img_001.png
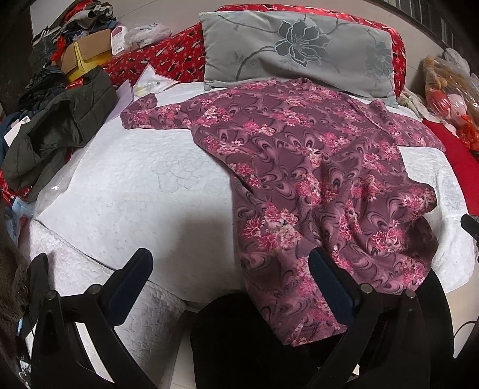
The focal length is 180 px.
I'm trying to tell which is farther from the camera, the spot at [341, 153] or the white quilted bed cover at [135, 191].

white quilted bed cover at [135, 191]

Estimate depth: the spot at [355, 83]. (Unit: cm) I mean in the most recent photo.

32.5

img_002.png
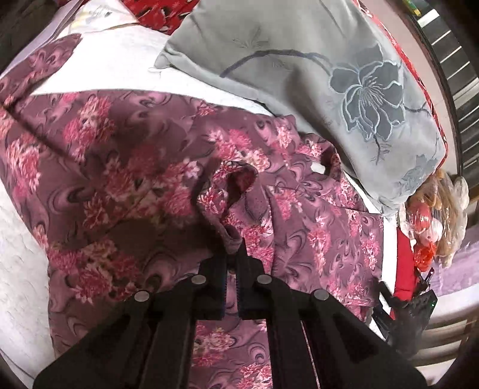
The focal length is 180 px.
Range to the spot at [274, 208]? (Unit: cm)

14.1

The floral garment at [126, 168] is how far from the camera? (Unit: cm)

11.4

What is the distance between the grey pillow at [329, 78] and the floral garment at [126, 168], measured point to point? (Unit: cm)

20.8

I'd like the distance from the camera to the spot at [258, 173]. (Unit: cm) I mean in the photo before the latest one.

21.4

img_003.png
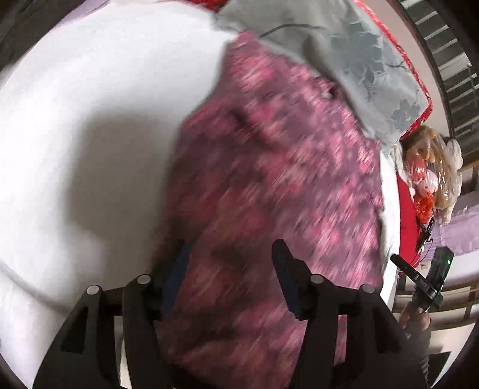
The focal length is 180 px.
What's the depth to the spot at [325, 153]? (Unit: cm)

23.0

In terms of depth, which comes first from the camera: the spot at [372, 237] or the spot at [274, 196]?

spot at [274, 196]

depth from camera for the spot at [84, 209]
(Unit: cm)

12.5

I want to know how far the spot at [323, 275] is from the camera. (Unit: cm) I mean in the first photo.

8.5

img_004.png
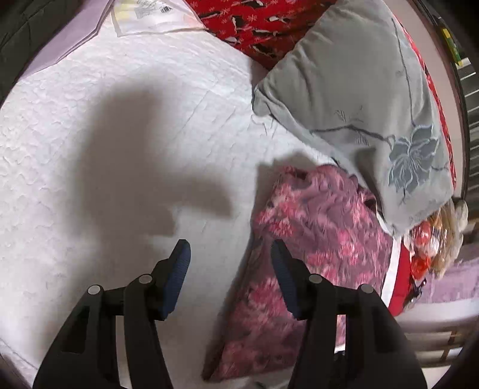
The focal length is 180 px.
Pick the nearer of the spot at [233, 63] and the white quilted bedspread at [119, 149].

white quilted bedspread at [119, 149]

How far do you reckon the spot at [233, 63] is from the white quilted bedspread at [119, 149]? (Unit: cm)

21.3

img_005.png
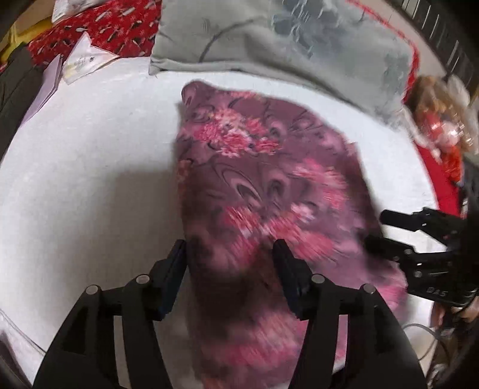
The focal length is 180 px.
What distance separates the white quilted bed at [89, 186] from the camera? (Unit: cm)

15.4

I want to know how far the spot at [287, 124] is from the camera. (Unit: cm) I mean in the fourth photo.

21.7

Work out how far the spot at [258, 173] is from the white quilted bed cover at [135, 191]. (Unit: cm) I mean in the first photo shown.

18.2

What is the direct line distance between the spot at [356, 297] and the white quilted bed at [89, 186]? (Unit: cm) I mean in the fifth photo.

23.9

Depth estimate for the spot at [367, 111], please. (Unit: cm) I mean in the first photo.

30.7

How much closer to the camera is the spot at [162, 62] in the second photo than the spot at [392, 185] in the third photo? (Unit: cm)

22.0

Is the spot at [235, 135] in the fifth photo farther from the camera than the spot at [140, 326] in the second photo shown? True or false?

True

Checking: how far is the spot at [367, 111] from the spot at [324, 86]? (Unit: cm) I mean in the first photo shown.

12.6

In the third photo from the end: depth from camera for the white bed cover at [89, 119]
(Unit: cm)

13.1

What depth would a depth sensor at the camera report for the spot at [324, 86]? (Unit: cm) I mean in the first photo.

35.9

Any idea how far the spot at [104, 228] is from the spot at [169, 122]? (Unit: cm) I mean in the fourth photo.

11.3

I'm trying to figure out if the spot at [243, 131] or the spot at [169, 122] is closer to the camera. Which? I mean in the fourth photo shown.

spot at [169, 122]

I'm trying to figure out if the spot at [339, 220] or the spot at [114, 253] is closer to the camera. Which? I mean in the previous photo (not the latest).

spot at [114, 253]

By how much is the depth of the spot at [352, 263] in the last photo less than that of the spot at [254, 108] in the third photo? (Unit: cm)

6.6

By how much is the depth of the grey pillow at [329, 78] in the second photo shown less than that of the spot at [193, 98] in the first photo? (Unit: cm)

18.0

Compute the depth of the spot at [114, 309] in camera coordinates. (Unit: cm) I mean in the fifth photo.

5.8

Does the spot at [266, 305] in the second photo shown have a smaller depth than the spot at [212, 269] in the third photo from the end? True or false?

True

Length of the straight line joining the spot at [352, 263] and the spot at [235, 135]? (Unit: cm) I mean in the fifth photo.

14.6

